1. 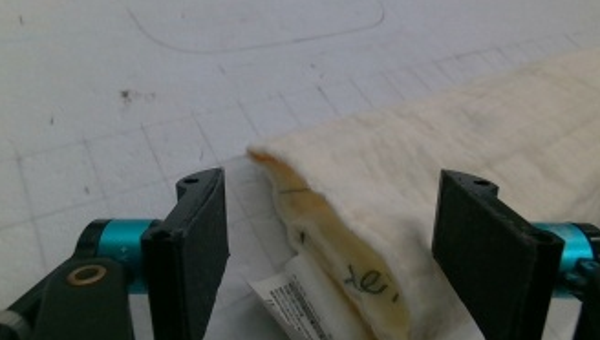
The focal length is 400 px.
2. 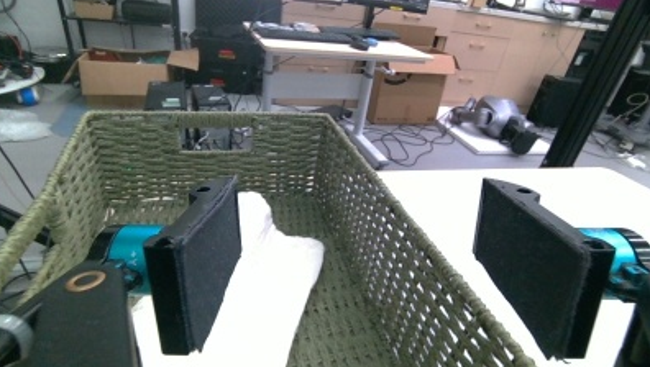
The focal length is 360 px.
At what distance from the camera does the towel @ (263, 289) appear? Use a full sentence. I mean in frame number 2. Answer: The photo places the towel @ (263, 289) at a depth of 0.326 m.
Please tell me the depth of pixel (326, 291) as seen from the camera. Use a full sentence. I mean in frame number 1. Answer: The distance between the lens and pixel (326, 291) is 0.110 m.
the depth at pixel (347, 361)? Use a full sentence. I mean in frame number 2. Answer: The camera's distance to pixel (347, 361) comes out to 0.281 m.
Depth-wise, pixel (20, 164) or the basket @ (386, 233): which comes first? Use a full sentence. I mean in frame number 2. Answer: In the comparison between pixel (20, 164) and the basket @ (386, 233), the closer to the camera is the basket @ (386, 233).
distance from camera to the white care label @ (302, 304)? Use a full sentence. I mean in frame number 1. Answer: Relative to the camera, the white care label @ (302, 304) sits at a depth of 0.112 m.
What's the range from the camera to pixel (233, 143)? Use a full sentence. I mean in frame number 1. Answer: From where the picture was taken, pixel (233, 143) is about 0.152 m away.
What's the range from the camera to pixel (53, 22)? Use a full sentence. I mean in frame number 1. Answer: Relative to the camera, pixel (53, 22) sits at a depth of 0.166 m.
